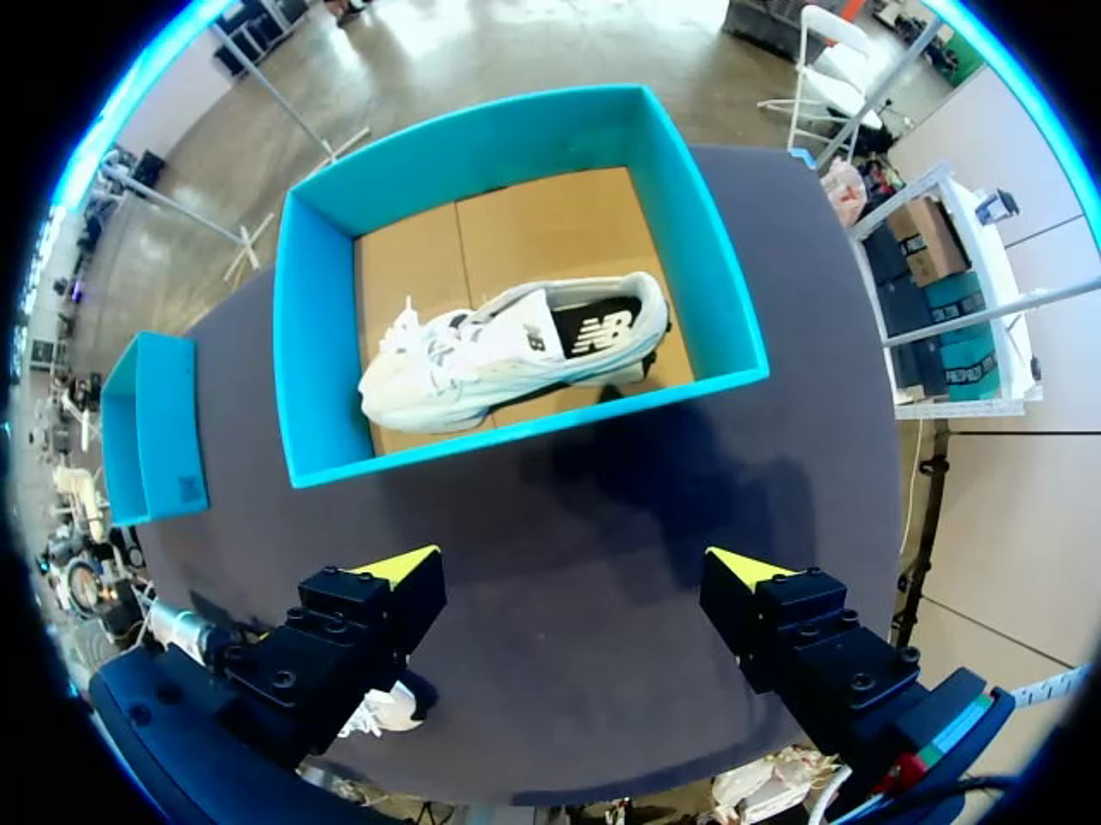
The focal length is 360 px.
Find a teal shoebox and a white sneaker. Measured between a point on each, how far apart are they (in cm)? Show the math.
Teal shoebox: pixel (468, 153), depth ≈ 28.4 cm
White sneaker: pixel (544, 336), depth ≈ 25.2 cm
Offset in the image plane ≈ 23.1 cm
Depth offset = 28.4 − 25.2 = 3.2 cm
Distance = √(offset in the image plane² + depth offset²) = √(23.1² + 3.2²) = 23.3 cm
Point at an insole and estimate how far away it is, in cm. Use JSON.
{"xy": [590, 327], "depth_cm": 31.7}
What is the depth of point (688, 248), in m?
0.282
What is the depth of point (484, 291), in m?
0.359
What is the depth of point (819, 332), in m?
0.364
